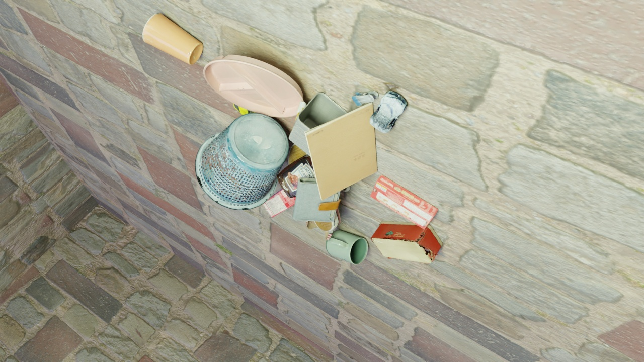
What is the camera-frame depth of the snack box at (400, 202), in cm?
108.2
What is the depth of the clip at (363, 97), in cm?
89.7
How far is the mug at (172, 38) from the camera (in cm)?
109.3
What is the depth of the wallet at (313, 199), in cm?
109.0
